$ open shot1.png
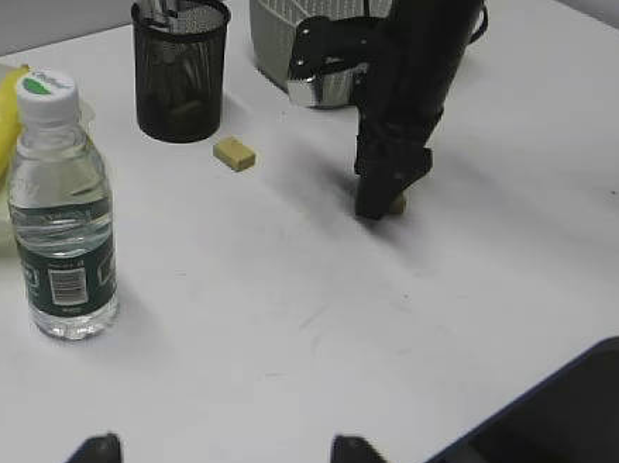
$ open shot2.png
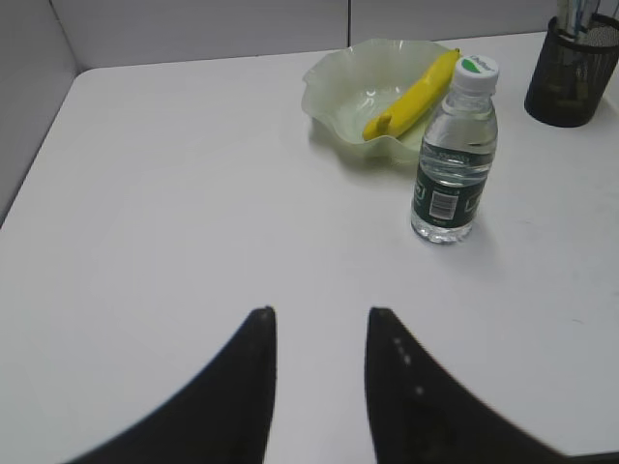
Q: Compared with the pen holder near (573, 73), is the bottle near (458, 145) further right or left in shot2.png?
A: Left
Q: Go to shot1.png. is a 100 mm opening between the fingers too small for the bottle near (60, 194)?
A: No
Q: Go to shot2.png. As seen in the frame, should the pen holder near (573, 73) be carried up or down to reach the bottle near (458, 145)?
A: Down
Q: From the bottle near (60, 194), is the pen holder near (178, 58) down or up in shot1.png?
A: Up
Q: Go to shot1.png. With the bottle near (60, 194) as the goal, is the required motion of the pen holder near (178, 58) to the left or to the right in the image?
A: Left
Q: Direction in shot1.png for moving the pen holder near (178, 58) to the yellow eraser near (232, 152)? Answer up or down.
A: Down
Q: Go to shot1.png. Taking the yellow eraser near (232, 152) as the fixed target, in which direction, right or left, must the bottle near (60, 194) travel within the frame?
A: Right
